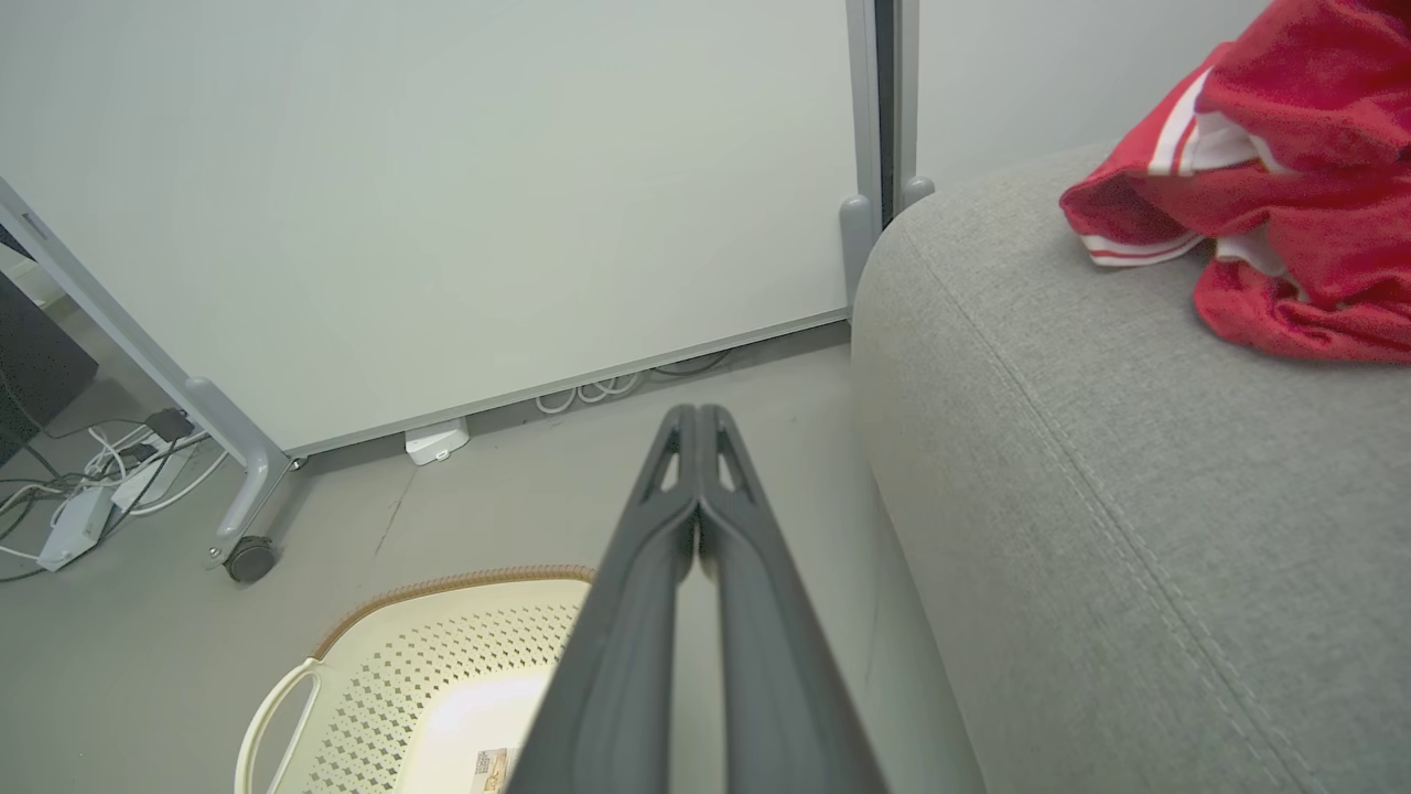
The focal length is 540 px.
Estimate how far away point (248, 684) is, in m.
0.62
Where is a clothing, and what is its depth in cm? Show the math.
Location: (1268, 222)
Edges: (1235, 40), (1235, 343)
Apparent size = 343 - 40 = 303 px
Physical size ≈ 12.0 cm
Depth = focal length * physical size / apparent size = 540 * 12.0 / 303 = 21.4 cm
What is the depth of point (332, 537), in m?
0.78
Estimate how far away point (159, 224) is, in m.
0.60
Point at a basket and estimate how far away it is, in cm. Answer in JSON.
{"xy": [441, 662], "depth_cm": 52.5}
